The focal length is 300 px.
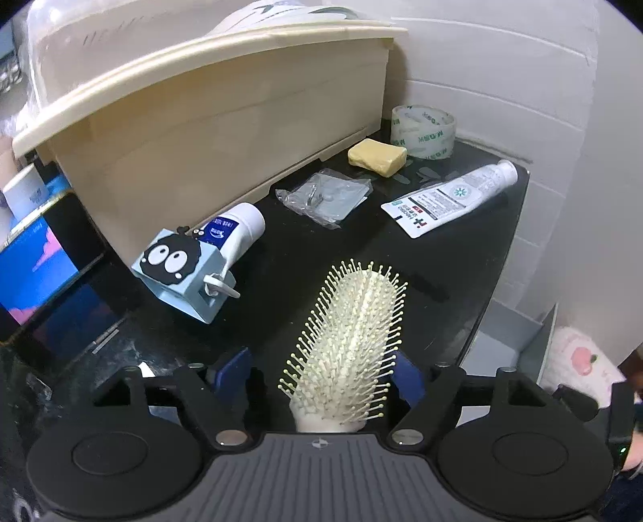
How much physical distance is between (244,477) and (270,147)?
267 millimetres

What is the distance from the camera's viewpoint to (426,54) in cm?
31.7

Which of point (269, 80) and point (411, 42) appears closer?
point (269, 80)

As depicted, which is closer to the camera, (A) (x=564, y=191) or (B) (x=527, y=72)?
(B) (x=527, y=72)

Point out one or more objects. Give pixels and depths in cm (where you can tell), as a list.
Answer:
- cream hairbrush (350, 341)
- white tube (454, 196): 25.5 cm
- clear plastic packet (326, 196)
- black tabletop (462, 256): 21.1 cm
- cream storage box (209, 120): 19.4 cm
- yellow block (377, 156): 29.5 cm

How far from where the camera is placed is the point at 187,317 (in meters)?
0.191

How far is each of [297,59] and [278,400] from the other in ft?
0.871

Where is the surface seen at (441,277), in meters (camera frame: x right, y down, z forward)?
(0.083, -0.002, 0.199)

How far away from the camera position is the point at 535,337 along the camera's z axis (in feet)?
1.399

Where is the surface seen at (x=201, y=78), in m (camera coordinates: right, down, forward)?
(-0.085, -0.141, 0.162)

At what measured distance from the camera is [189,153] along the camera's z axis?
0.199m

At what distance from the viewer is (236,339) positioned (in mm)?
178

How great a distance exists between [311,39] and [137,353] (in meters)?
0.274

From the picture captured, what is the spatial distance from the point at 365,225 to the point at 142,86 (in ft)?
0.639

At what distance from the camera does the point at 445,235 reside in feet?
0.746

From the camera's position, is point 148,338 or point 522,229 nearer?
point 148,338

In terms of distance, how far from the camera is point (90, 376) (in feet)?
0.508

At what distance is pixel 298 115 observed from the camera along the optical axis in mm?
261
